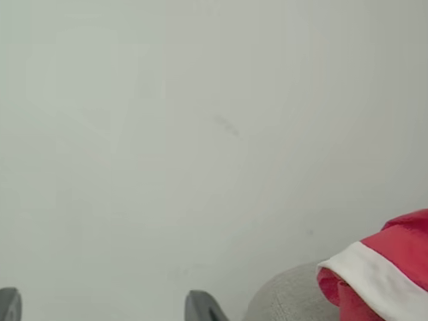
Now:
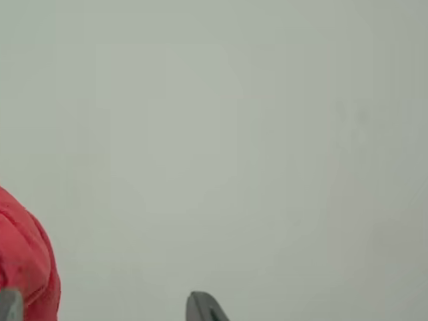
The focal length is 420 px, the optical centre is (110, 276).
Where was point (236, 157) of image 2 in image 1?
[78, 26]
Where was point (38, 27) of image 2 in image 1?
out of view
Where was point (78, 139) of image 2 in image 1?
out of view
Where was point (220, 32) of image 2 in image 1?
out of view
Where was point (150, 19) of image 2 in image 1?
out of view
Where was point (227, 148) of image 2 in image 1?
[68, 14]
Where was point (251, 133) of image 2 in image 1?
out of view
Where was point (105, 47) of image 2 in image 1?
out of view
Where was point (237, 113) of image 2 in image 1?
out of view
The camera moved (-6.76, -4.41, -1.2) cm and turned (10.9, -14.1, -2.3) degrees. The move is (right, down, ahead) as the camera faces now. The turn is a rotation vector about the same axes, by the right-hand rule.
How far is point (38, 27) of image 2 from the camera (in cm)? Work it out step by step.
Match in image 1: out of view, so can't triangulate
Depth by eye: about 58.8 cm
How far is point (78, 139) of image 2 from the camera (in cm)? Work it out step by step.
Match in image 1: out of view, so can't triangulate
Depth by eye: about 62.8 cm
